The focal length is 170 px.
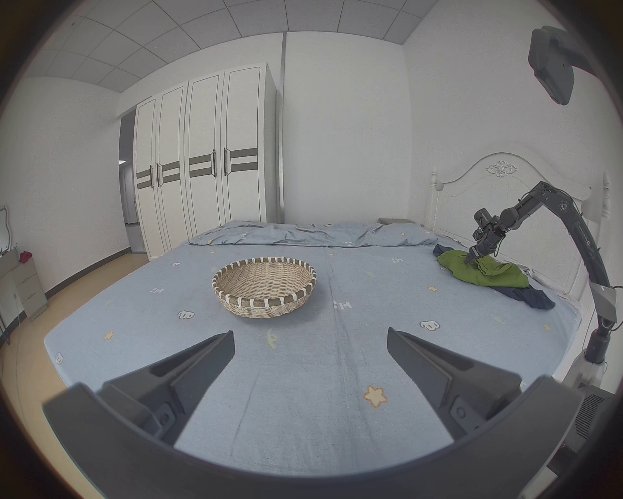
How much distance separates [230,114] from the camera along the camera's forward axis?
3.623 ft

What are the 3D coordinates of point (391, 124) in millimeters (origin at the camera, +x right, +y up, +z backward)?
(936, 1465, -1577)

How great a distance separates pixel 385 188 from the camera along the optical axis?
1.83m

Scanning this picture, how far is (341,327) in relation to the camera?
1.156 ft

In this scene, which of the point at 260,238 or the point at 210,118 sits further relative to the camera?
the point at 210,118

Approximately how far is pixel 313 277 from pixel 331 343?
162 mm

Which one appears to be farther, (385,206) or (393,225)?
(385,206)

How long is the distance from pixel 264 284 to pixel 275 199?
145.5 cm

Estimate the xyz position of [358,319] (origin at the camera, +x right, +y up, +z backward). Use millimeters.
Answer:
(112, -165, -377)

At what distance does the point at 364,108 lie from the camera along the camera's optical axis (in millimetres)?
1524

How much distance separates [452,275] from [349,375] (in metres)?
0.62

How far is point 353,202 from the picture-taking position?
6.176 feet

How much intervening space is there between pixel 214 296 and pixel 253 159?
1211 millimetres

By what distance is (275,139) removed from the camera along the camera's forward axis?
5.265 feet

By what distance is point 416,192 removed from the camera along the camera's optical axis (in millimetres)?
1682

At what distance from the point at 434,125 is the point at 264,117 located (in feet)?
5.16

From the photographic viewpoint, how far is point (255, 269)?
547mm

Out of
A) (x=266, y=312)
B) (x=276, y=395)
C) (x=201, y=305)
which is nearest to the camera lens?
(x=276, y=395)

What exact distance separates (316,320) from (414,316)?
0.821 ft

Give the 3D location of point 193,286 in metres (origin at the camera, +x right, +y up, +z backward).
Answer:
(-0.399, -0.123, -0.488)

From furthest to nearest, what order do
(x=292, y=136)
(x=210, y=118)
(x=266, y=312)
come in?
(x=292, y=136)
(x=210, y=118)
(x=266, y=312)

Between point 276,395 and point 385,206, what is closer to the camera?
point 276,395

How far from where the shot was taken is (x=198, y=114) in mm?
1071
